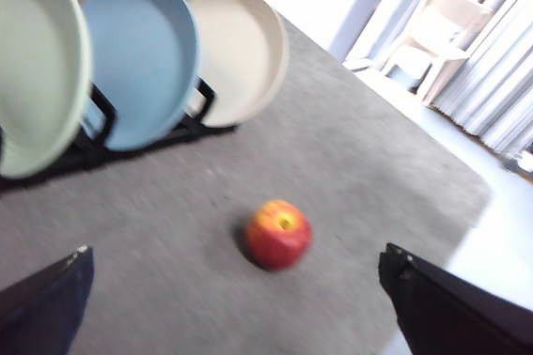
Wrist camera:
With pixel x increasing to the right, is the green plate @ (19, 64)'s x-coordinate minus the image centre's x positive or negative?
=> negative
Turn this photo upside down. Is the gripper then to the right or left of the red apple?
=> right
